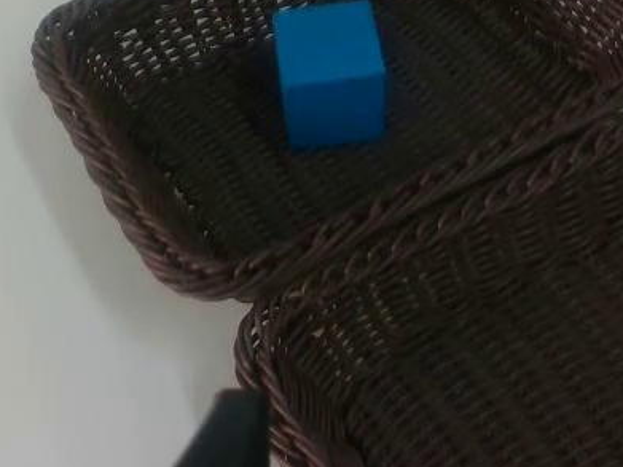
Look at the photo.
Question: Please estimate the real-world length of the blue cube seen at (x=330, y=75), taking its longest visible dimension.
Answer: 7.1 centimeters

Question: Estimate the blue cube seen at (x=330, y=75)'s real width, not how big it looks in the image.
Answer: 5.0 centimeters

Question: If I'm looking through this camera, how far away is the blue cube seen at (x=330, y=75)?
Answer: 45.9 centimeters

